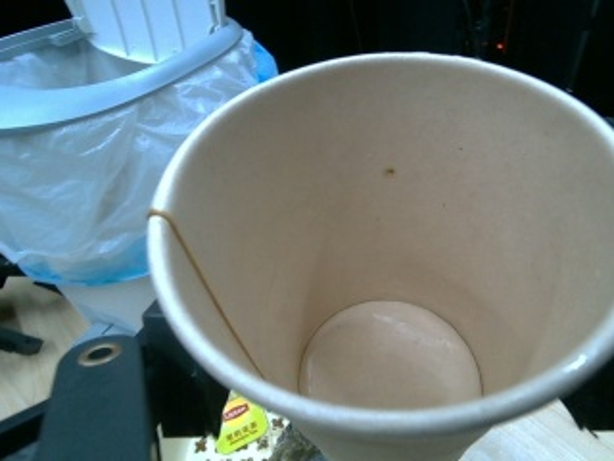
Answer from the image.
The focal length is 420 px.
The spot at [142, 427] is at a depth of 5 centimeters.
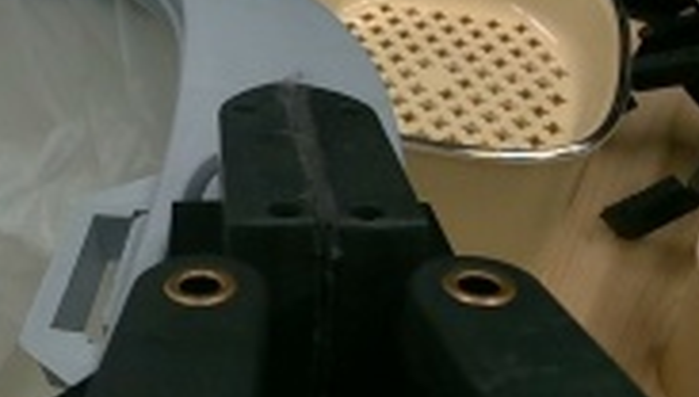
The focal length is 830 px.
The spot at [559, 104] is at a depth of 36 centimeters.
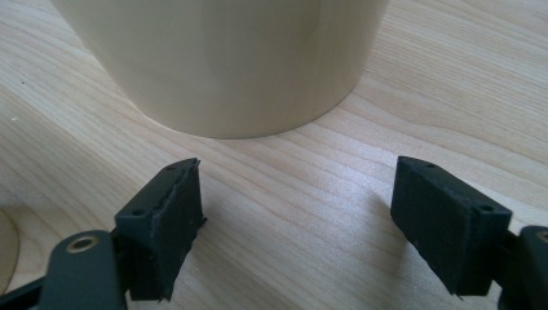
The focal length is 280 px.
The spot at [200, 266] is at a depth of 10 centimeters.
